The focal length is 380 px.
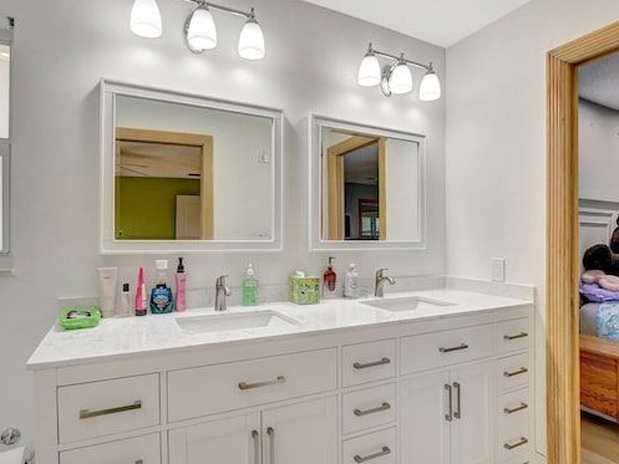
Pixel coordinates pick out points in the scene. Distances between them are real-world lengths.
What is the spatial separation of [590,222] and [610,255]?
32 cm

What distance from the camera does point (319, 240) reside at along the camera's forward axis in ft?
6.48

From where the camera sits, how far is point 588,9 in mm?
1741

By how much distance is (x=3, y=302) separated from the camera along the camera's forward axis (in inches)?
54.2

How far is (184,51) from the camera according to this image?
1.70 m

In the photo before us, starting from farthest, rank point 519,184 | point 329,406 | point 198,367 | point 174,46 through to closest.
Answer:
1. point 519,184
2. point 174,46
3. point 329,406
4. point 198,367

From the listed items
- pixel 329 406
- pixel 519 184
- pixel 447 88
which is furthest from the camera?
pixel 447 88

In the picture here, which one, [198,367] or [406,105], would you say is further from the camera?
[406,105]

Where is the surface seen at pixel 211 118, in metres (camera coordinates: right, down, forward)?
(-0.45, -0.52, 1.74)

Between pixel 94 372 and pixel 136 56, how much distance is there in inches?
50.5

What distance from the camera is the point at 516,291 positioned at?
2.01 m

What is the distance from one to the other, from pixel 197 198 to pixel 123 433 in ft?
3.16

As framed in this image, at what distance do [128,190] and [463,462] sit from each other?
1858 mm

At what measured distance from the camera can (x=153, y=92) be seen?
1605 millimetres

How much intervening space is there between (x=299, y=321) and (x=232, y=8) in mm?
1484

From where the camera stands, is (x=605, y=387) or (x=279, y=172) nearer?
(x=279, y=172)

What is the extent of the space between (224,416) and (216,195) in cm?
94

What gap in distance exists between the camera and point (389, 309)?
2033mm

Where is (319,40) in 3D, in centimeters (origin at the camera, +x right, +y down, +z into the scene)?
(5, -102, 203)

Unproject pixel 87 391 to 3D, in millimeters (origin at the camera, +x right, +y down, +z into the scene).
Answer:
(-604, 434, 1021)

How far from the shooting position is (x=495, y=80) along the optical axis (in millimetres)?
2162

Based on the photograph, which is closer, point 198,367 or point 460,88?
point 198,367

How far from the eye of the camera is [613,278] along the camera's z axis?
9.90 ft
